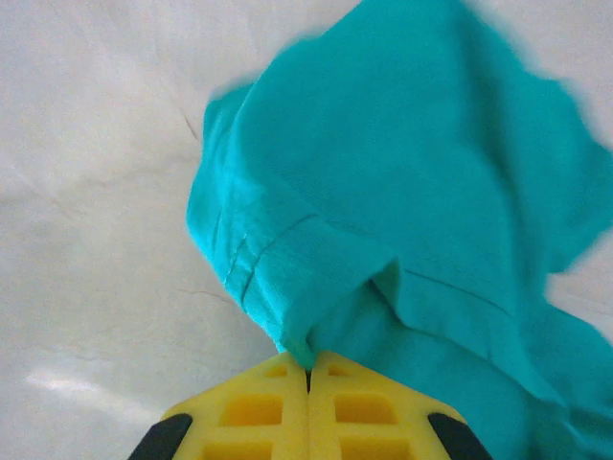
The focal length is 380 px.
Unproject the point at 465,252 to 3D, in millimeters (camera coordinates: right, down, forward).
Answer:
(76, 10, 173)

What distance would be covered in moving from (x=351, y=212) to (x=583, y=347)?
0.430 feet

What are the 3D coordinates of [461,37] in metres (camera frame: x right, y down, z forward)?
(0.074, -0.089, 0.173)

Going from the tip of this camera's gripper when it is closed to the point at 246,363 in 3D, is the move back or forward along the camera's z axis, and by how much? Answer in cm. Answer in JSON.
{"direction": "forward", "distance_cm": 8.2}

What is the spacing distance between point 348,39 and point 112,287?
15.3cm

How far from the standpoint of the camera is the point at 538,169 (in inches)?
6.86

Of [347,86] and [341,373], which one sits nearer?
[341,373]

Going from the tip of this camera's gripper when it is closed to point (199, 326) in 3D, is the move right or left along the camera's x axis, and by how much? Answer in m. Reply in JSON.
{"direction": "left", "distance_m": 0.049}

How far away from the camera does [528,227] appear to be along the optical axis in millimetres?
177

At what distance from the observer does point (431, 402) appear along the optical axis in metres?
0.07

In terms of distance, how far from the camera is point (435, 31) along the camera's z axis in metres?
0.17

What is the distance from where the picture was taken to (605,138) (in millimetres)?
179

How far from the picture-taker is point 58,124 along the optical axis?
16.6 cm

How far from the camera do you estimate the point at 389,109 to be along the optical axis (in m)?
0.17

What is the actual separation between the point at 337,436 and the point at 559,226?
0.17m

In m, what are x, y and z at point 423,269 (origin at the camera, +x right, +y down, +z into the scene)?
(0.055, 0.017, 0.170)

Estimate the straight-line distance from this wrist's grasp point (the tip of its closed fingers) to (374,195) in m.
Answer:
0.10

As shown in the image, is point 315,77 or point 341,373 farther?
point 315,77

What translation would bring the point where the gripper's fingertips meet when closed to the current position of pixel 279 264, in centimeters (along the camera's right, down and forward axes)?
(-0.7, -2.7, 0.2)

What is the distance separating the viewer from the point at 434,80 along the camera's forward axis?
0.566ft

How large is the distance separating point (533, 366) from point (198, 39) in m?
0.22

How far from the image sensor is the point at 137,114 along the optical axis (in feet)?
0.55

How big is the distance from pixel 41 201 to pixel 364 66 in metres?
0.16

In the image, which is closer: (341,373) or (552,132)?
(341,373)

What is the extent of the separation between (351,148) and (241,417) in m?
0.12
